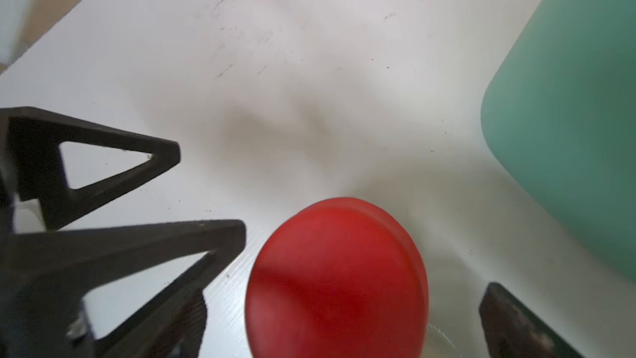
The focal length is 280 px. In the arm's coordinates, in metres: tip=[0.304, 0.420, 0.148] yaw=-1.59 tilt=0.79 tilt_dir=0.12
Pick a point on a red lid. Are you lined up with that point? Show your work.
Red lid: at (336, 301)
Spot straight below the gripper: (341, 299)
Error right in the picture: about -0.002 m
Error up in the picture: about -0.001 m
Picture right, in the arm's axes = (cos(yaw), sin(yaw)) = (cos(-1.59), sin(-1.59)) = (-0.019, -1.000)
Picture up, in the arm's axes = (-sin(yaw), cos(yaw)) = (1.000, -0.019)
Move = error right * picture right + error up * picture up = -0.002 * (-0.019, -1.000) + (-0.001) * (1.000, -0.019) = (-0.001, 0.002) m
Goal = tip + move = (0.304, 0.420) + (-0.001, 0.002) = (0.303, 0.422) m
Distance to move = sqrt((-0.001)^2 + 0.002^2) = 0.002 m
Lined up (within 0.02 m)? 0.002 < 0.02, so yes
